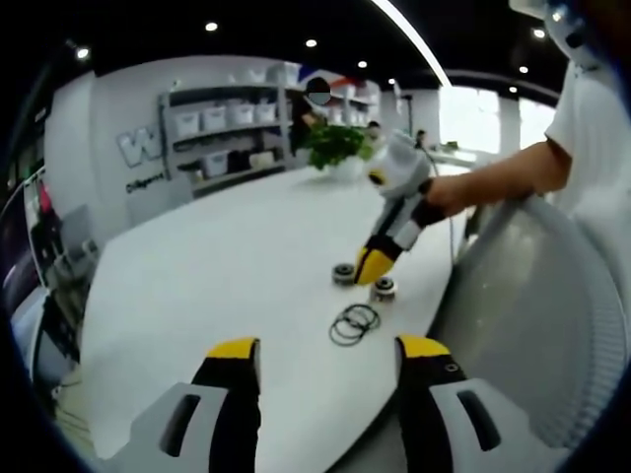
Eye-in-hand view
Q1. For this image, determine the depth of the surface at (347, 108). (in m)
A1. 3.13m

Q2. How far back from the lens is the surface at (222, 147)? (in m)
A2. 2.35m

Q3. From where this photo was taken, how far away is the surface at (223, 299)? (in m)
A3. 0.32m

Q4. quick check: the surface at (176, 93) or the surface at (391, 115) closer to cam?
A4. The surface at (176, 93)

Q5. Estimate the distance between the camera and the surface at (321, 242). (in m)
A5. 0.46m

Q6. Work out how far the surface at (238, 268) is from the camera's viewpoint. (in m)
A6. 0.40m

